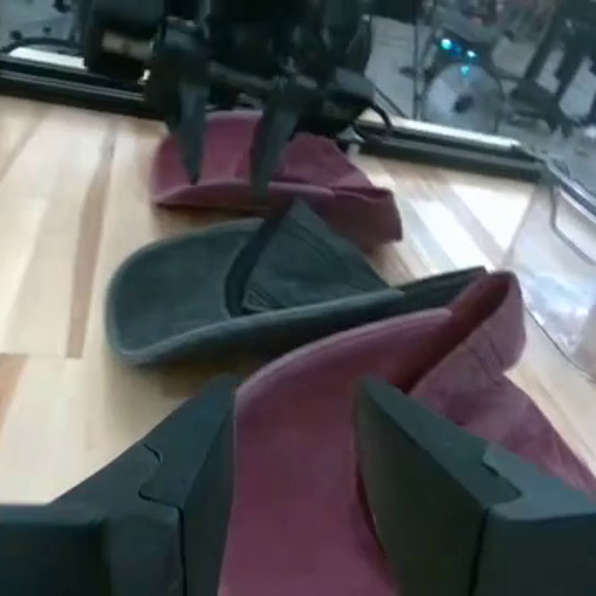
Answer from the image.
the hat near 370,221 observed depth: 41 centimetres
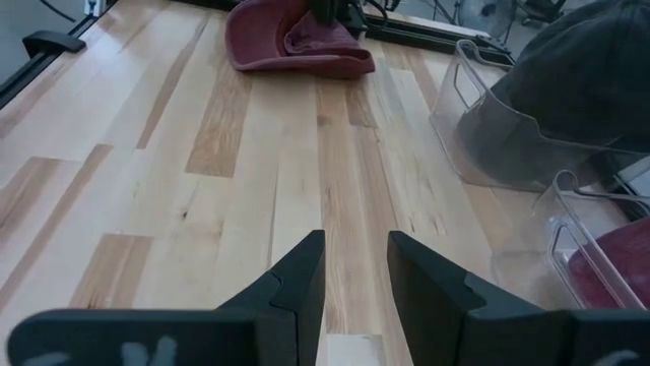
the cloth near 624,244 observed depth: 28 centimetres
